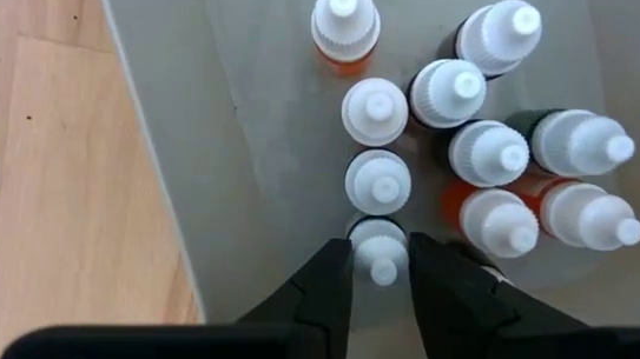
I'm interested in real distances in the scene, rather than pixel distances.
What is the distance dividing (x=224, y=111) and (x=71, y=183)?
0.066m

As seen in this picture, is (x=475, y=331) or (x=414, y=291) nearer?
(x=475, y=331)

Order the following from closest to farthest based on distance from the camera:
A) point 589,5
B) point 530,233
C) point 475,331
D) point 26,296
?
point 475,331 → point 530,233 → point 589,5 → point 26,296

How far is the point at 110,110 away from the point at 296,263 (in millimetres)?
85

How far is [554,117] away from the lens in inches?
3.87

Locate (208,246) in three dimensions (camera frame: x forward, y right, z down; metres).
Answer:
(0.091, -0.026, 0.016)

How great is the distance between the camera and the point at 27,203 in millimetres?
143

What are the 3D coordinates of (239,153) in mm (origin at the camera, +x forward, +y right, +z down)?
(127, -26, -8)

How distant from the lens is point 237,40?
0.131 metres

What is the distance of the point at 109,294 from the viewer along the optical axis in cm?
14.5

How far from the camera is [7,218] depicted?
14.4cm

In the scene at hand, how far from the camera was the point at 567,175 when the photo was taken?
0.100 m

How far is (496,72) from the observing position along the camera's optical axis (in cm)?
9.9

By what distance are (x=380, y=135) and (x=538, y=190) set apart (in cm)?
5.0

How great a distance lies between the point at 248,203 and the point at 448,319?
7.2 cm

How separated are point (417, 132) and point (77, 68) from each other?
4.69 inches

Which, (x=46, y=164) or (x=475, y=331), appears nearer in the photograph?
(x=475, y=331)

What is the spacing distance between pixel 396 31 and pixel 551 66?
5.4 cm

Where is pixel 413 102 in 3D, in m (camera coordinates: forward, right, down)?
(0.104, 0.026, -0.021)

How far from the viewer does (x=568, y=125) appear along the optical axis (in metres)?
0.094

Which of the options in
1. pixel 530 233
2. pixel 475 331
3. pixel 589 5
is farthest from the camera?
pixel 589 5

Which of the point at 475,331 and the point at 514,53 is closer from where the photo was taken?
the point at 475,331

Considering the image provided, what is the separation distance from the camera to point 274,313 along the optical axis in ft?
0.201
